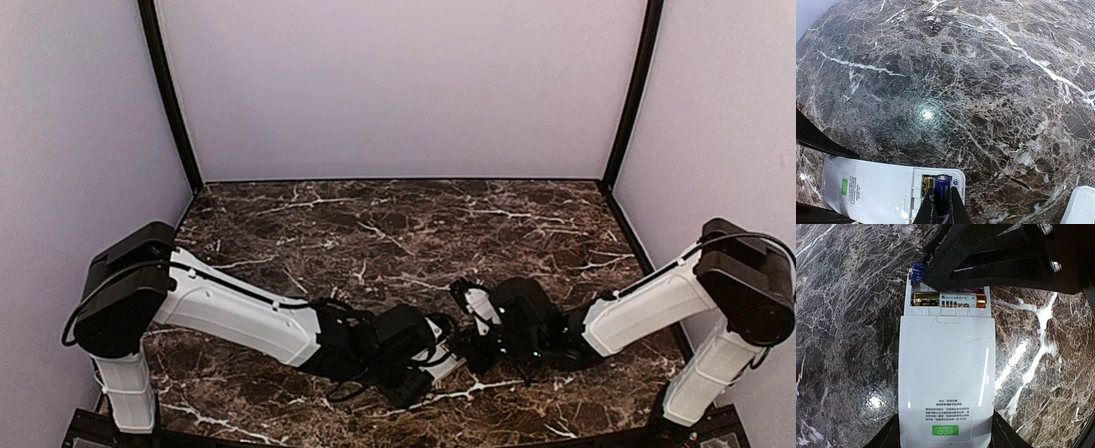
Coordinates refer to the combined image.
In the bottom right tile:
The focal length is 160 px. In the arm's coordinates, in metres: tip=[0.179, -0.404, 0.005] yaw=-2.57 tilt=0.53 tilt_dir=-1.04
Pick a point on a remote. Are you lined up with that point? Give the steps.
Remote: pixel (945, 364)
Where the gripper would land: (945, 421)
Gap right in the picture ≈ 0.001 m
Gap up in the picture ≈ 0.039 m
Picture right, in the arm's axes = (cos(yaw), sin(yaw)) = (cos(-2.57), sin(-2.57)) = (-0.841, -0.541)
Picture up, in the arm's axes = (-sin(yaw), cos(yaw)) = (0.541, -0.841)
Move = gap right · picture right + gap up · picture up = 0.001 · (-0.841, -0.541) + 0.039 · (0.541, -0.841) = (0.020, -0.033) m
Target = tip + move = (0.179, -0.404) + (0.020, -0.033) = (0.199, -0.437) m
Distance to move = √(0.020² + (-0.033)²) = 0.039 m
Lined up (within 0.02 m)? 0.039 ≥ 0.02, so no
